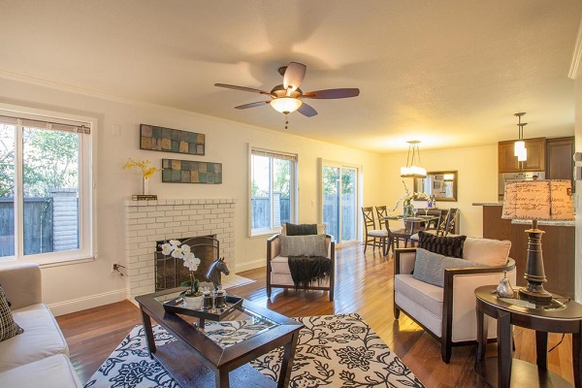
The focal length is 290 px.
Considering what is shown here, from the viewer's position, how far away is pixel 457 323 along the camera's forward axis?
7.27 feet

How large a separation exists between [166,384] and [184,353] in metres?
0.21

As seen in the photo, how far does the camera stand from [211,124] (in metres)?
4.35

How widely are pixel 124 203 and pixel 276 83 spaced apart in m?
2.25

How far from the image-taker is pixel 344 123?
15.5 ft

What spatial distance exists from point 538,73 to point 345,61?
6.08ft

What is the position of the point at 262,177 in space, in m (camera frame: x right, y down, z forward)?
(-0.50, -0.28, 5.19)

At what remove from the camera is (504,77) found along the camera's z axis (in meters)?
2.82

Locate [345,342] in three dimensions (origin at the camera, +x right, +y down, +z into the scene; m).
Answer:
(0.46, 1.26, 2.49)

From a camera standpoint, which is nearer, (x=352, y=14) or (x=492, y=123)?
(x=352, y=14)

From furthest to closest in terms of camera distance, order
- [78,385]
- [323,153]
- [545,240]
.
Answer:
[323,153] → [545,240] → [78,385]

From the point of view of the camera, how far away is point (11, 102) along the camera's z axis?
110 inches

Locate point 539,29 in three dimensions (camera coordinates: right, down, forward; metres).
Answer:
(1.71, -1.13, 2.02)

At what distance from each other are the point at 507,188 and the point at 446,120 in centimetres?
286

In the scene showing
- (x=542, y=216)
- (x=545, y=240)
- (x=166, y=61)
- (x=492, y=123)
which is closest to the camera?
(x=542, y=216)

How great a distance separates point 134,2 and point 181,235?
2.80 m

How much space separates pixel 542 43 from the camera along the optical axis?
221 cm

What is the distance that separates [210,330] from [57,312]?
2.33 metres

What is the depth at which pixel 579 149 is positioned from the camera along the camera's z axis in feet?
7.82

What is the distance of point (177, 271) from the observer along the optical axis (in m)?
3.81

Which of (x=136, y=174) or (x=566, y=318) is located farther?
(x=136, y=174)

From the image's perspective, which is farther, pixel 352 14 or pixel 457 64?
pixel 457 64

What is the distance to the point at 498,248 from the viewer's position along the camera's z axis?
7.98 ft
